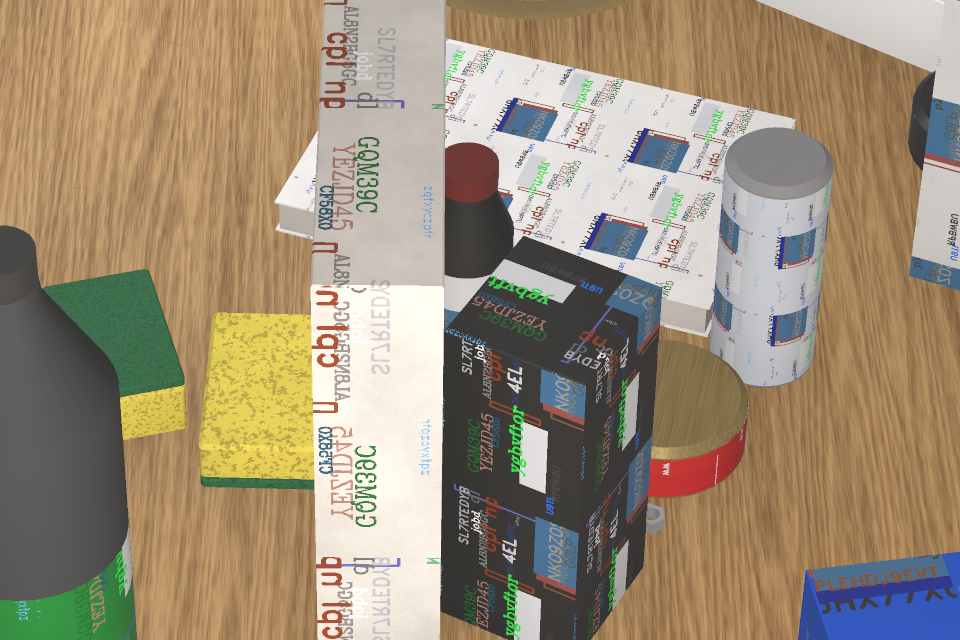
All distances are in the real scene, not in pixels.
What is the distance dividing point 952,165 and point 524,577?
0.341 meters

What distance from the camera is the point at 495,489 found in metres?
1.633

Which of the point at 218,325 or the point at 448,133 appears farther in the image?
the point at 448,133

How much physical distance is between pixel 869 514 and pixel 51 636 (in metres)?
0.446

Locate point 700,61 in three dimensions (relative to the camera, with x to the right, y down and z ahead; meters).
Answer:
(0.124, -0.145, 2.021)

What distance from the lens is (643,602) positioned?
171.5 cm

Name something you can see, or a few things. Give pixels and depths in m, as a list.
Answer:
- box [547,444]: 1.597 m
- nut [657,515]: 1.754 m

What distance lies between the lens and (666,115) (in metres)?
1.953

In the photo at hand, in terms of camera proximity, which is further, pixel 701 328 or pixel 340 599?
pixel 701 328

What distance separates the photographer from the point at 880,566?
162.4 centimetres

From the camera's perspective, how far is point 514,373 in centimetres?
157.9

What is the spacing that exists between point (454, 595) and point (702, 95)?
16.50 inches

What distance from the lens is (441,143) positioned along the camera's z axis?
1493 millimetres

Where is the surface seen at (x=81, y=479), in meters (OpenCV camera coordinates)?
(-0.162, 0.065, 1.467)

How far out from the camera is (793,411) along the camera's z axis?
1814mm

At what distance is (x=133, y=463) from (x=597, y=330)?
30.2 centimetres

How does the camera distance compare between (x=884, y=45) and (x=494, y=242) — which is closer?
(x=494, y=242)

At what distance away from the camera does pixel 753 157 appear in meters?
1.751
